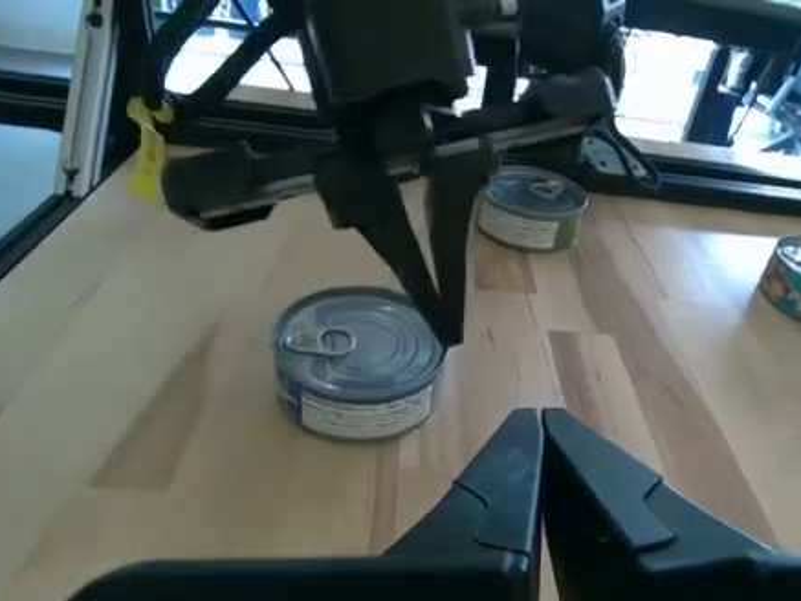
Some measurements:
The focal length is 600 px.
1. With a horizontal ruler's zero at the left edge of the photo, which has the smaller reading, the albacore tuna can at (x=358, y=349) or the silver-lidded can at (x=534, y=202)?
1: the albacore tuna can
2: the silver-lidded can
1
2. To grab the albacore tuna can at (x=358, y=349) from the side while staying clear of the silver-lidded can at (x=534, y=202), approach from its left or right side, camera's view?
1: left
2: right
1
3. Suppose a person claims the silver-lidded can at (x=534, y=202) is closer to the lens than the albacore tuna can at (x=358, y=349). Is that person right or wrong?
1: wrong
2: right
1
